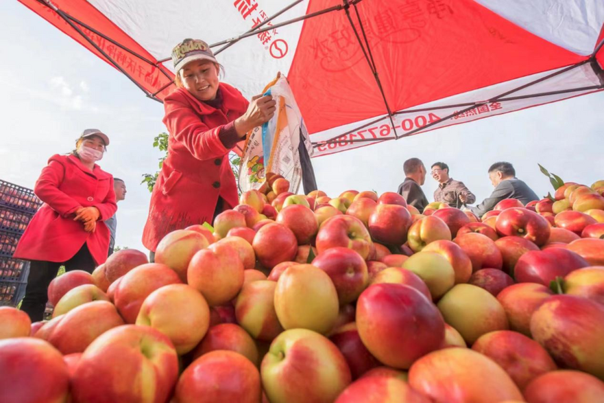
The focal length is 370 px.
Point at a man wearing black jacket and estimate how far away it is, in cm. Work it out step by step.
Pixel: (504, 188)
Edges: (469, 209), (519, 179)
Apparent span = √((519 − 469)² + (209 − 179)²) = 58 px
Actual span ≈ 52.4 cm
Distance from the camera = focal length × actual span / apparent span = 370 × 52.4 / 58 = 334.3 cm
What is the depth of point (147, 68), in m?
3.874
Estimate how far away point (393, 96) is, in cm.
405.8
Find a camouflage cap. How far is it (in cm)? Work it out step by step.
Pixel: (190, 53)
Edges: (172, 56), (210, 49)
Apparent span = √((210 − 172)² + (56 − 49)²) = 39 px
Actual span ≈ 22.0 cm
Distance from the camera = focal length × actual span / apparent span = 370 × 22.0 / 39 = 208.7 cm
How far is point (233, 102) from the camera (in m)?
2.275
